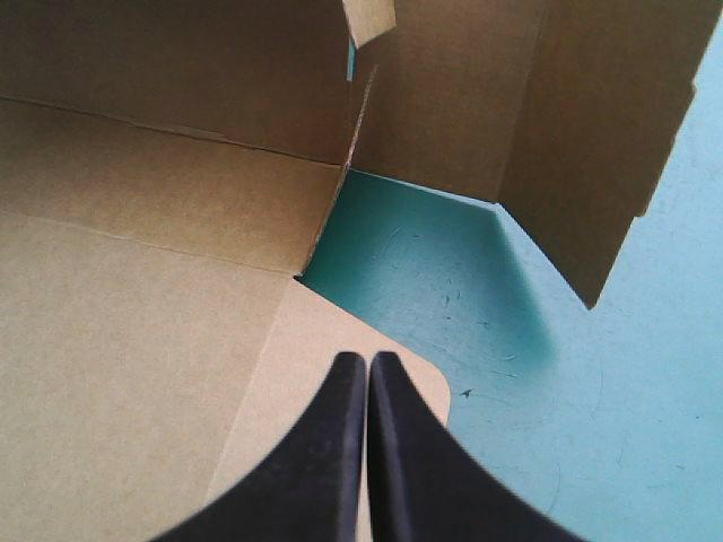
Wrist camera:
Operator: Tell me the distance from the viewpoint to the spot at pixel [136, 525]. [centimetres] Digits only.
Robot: 24.2
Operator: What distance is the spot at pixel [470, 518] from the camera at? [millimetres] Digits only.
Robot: 64
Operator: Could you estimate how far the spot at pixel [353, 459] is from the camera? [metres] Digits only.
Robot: 0.079
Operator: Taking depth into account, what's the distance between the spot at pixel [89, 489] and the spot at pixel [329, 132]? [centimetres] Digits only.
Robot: 22.8
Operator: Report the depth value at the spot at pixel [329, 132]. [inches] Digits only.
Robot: 13.7
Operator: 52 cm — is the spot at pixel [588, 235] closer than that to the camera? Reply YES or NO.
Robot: YES
